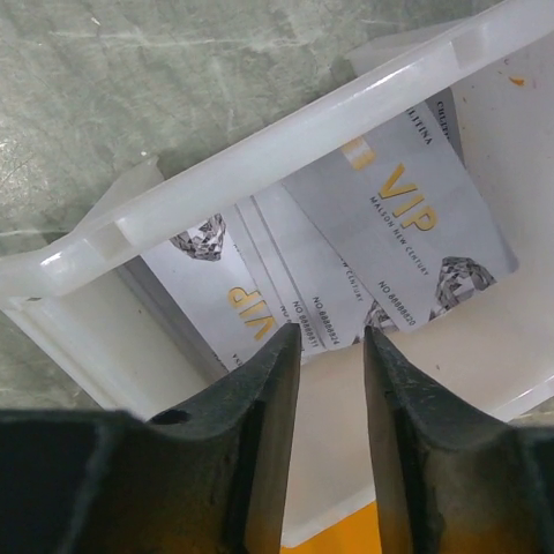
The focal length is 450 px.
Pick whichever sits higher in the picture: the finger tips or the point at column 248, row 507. The finger tips
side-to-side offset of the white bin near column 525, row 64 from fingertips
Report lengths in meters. Right: 0.050 m
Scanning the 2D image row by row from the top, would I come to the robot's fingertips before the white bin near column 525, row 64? No
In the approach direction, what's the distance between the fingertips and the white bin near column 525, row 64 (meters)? Approx. 0.043 m
